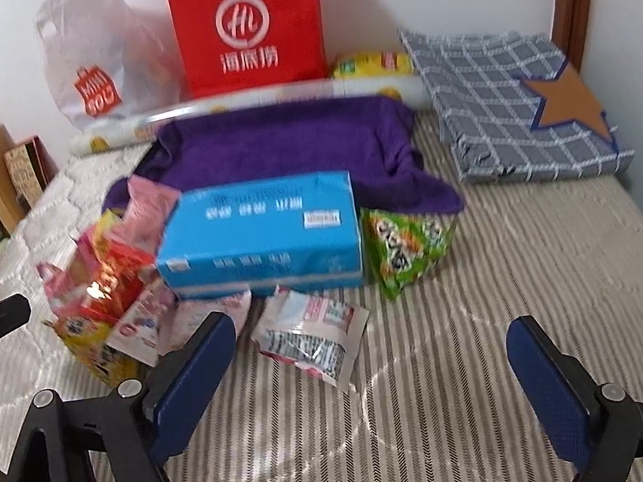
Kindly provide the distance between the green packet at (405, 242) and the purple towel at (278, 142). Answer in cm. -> Straight line: 26.2cm.
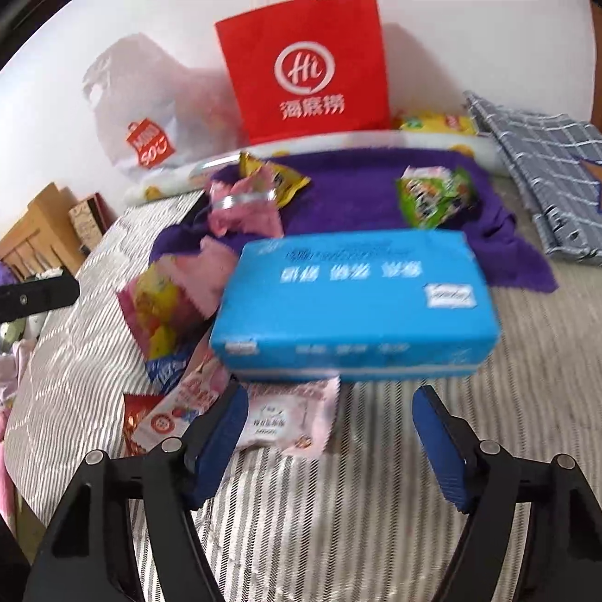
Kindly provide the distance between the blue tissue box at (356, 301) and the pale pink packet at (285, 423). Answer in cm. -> Straight line: 7.8cm.
